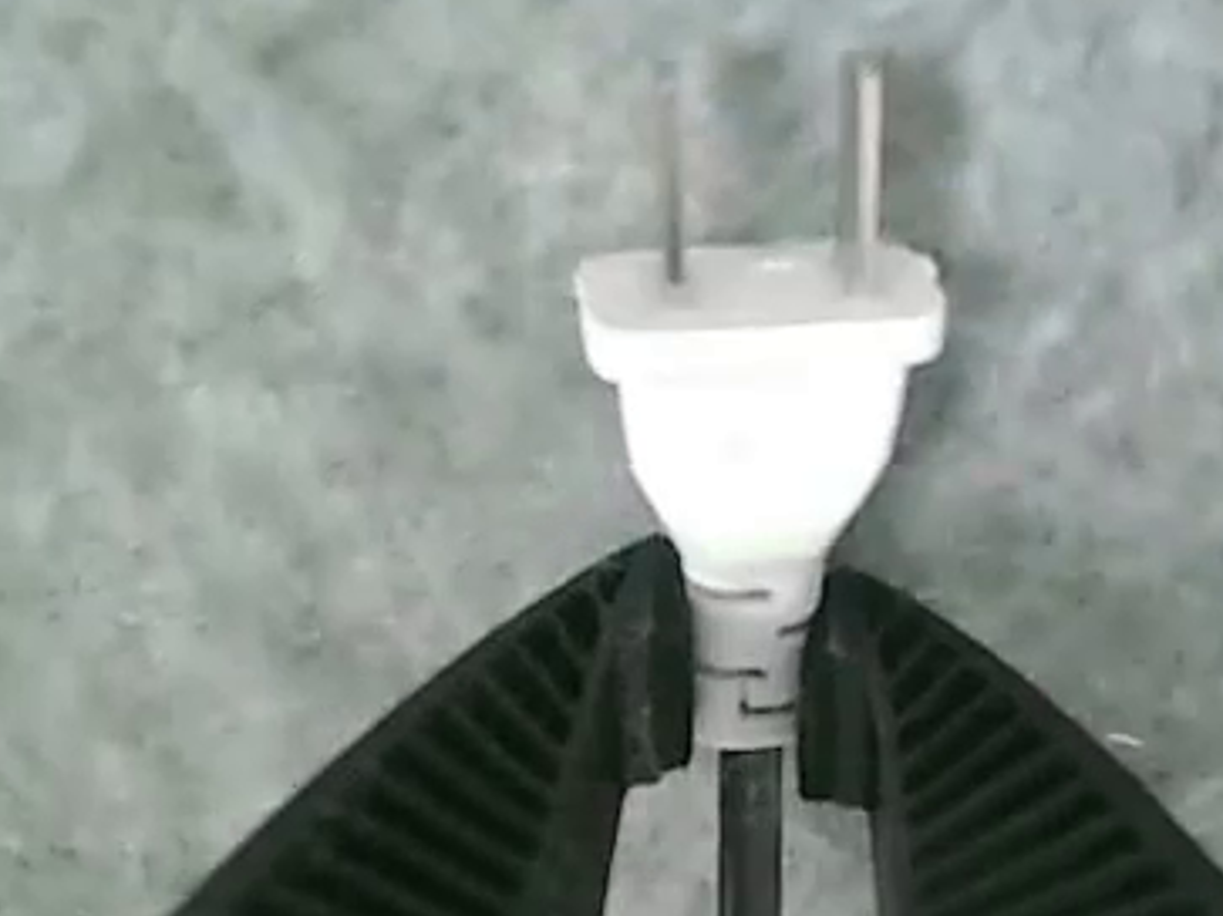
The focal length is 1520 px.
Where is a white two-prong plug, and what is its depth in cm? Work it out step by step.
Position in the image: (759, 358)
Edges: (628, 448), (910, 369)
Apparent size = √((910 - 628)² + (448 - 369)²) = 293 px
Real size ≈ 2.0 cm
Depth = focal length × real size / apparent size = 1520 × 2.0 / 293 = 10.4 cm
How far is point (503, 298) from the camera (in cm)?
11.3
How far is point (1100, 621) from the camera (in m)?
0.126
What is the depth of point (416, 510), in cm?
12.1
